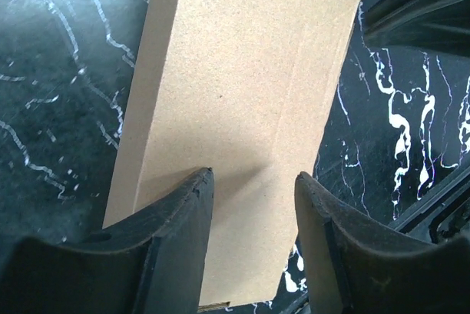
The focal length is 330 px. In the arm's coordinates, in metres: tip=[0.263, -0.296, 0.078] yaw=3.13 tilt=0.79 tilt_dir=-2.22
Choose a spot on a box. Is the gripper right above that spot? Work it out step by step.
Box: at (253, 11)
Spot straight below the gripper: (240, 169)
Offset right in the image ≈ 0.006 m
Offset up in the image ≈ 0.071 m
Image right, in the arm's axes = (cos(yaw), sin(yaw)) = (cos(3.13), sin(3.13)) = (-1.000, 0.012)
Image up, in the arm's axes = (-sin(yaw), cos(yaw)) = (-0.012, -1.000)
Move = offset right × image right + offset up × image up = 0.006 × (-1.000, 0.012) + 0.071 × (-0.012, -1.000) = (-0.007, -0.071) m
New position = tip + move = (0.263, -0.296) + (-0.007, -0.071) = (0.256, -0.367) m
Distance to move = √((-0.007)² + (-0.071)²) = 0.071 m
Lined up (within 0.02 m)? 0.071 ≥ 0.02, so no
